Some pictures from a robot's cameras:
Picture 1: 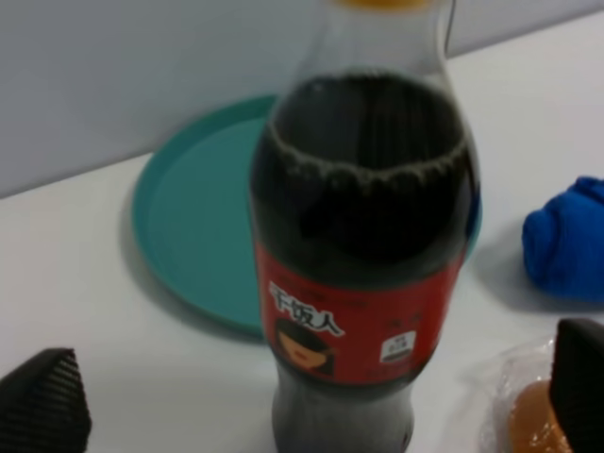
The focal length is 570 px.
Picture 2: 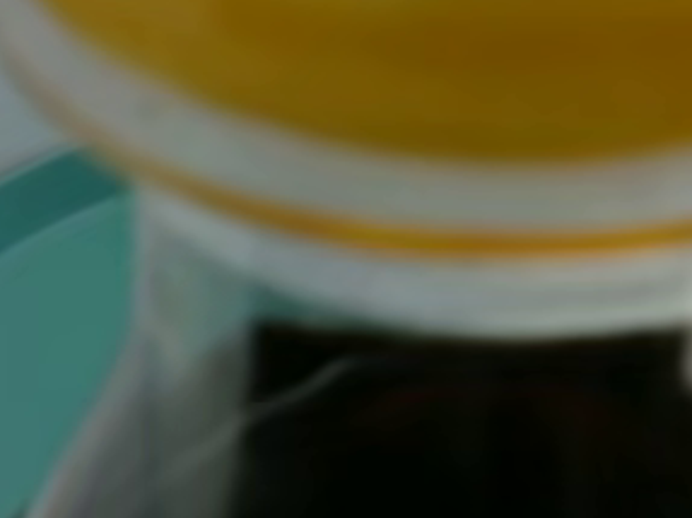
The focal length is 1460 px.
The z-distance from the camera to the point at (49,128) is 35.4 cm.
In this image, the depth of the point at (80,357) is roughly 29.8 cm.
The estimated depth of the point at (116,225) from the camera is 32.7 cm.
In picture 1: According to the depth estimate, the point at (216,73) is 39.8 cm from the camera.
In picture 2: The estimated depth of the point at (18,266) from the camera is 31.7 cm.
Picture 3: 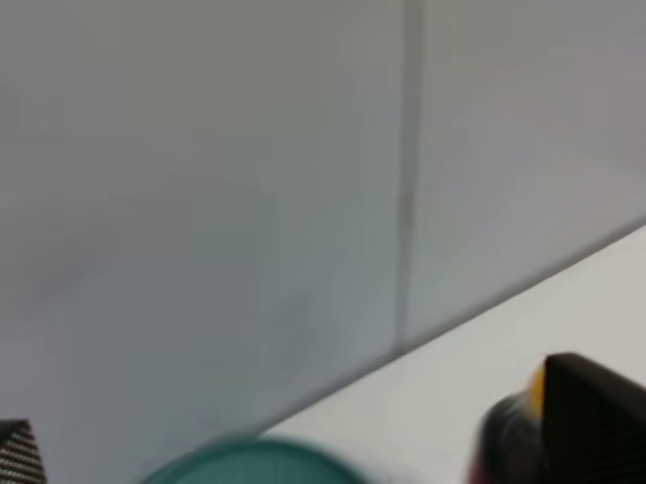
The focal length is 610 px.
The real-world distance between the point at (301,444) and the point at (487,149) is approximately 24.6 cm.
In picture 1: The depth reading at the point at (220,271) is 30.7 cm.
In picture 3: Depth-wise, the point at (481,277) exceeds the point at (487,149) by 8.8 cm.
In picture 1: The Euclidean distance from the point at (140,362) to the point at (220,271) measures 6.3 cm.
